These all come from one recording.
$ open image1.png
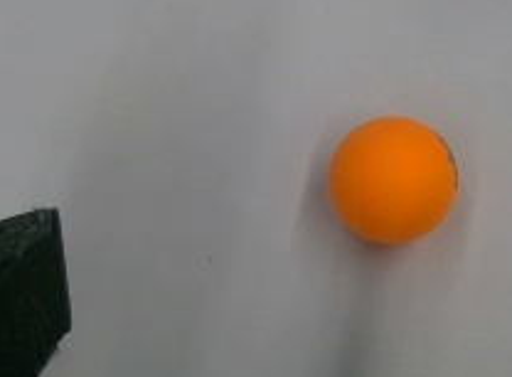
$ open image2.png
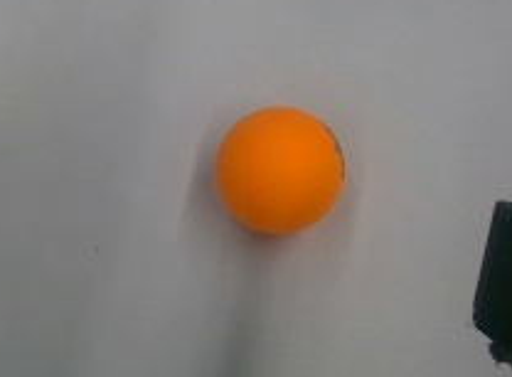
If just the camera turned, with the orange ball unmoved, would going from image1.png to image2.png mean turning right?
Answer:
Yes
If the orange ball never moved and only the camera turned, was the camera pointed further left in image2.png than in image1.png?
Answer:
No
